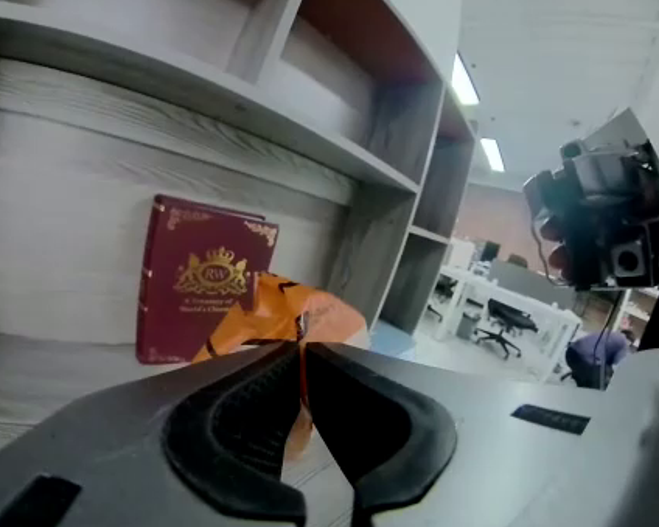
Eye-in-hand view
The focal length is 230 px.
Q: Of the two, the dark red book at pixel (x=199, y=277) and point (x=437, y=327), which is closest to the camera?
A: The dark red book at pixel (x=199, y=277)
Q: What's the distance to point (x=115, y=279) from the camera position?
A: Around 226 millimetres
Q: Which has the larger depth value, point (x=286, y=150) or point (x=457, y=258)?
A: Point (x=457, y=258)
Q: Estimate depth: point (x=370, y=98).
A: Around 402 millimetres
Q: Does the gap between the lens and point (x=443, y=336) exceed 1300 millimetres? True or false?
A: True
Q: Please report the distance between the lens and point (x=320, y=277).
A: Around 489 millimetres
